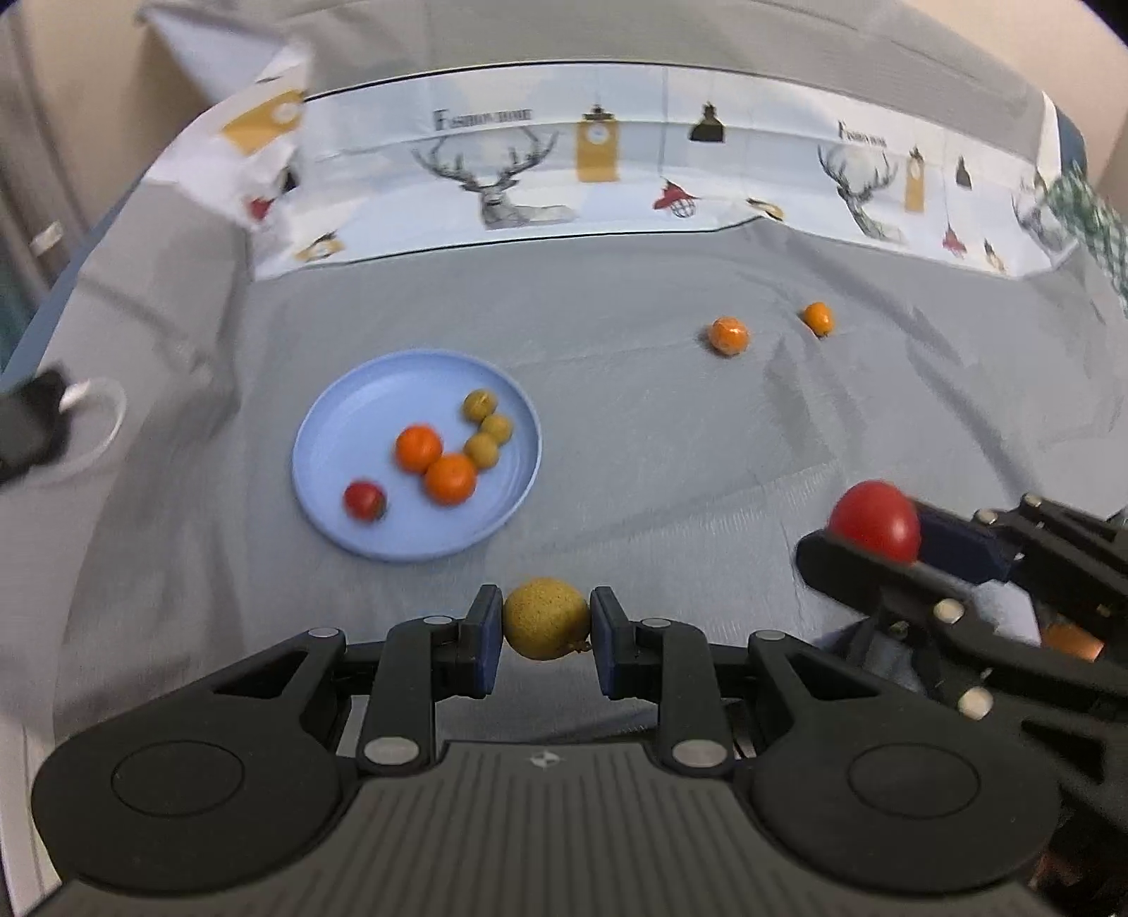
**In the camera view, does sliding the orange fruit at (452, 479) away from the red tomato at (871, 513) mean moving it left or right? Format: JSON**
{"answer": "left"}

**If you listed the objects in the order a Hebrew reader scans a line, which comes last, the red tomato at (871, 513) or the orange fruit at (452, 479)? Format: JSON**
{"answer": "the orange fruit"}

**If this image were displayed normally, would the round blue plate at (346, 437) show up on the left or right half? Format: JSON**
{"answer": "left"}

